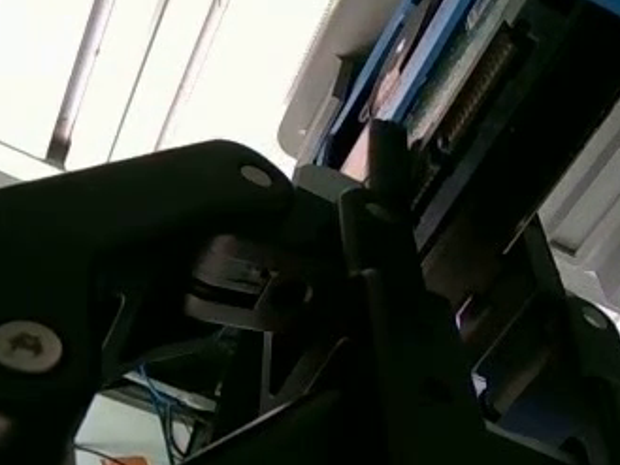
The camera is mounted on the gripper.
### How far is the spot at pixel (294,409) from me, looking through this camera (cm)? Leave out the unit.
8

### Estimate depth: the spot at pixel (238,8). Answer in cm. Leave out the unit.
29

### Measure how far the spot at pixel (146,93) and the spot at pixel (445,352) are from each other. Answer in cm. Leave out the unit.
25

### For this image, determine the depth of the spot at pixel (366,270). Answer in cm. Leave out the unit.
10

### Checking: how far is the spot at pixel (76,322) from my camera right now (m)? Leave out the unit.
0.08

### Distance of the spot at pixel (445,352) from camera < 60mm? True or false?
false

